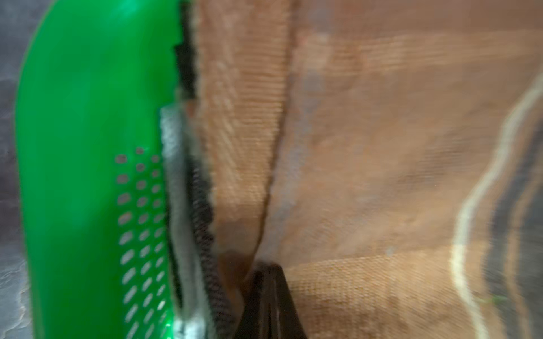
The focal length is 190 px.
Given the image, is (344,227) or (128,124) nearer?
(128,124)

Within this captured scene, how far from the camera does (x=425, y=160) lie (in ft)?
0.25

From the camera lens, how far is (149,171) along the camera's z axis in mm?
82

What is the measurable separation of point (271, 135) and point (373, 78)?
0.04 metres

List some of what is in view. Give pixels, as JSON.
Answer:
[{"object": "cloth", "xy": [382, 146]}]

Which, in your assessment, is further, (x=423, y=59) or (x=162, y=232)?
(x=162, y=232)

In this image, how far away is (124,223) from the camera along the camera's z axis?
0.241 feet

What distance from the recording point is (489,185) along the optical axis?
0.08 meters

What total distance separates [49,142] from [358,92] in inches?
3.80

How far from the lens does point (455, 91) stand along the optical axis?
65mm

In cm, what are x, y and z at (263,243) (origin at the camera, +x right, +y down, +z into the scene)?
(-0.3, 3.3, 8.8)

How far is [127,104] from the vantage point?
0.07 m

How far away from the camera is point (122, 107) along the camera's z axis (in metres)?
0.07

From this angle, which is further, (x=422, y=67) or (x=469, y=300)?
(x=469, y=300)

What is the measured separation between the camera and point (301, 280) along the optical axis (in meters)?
0.10

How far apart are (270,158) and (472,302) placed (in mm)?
132

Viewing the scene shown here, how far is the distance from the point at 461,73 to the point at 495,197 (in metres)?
0.06

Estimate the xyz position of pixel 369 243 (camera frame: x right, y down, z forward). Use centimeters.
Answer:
(5.2, 3.7, 10.0)
